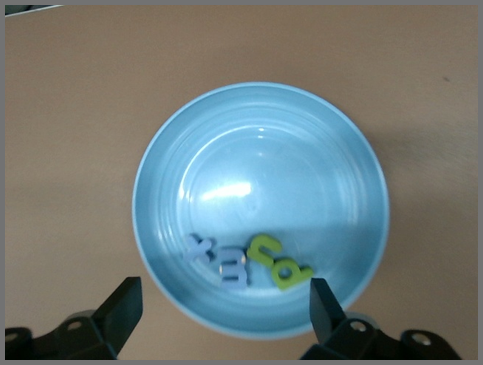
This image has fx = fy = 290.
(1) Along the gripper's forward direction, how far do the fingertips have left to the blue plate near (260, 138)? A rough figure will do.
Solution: Around 3 inches.
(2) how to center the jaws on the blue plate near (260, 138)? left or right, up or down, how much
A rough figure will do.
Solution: Right 1 inch; up 4 inches.
